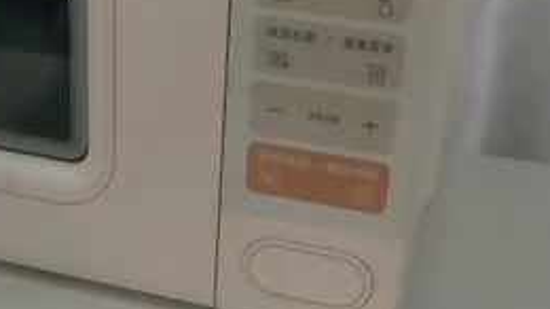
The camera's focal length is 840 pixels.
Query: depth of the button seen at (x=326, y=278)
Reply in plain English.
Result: Roughly 36 cm from the viewpoint.
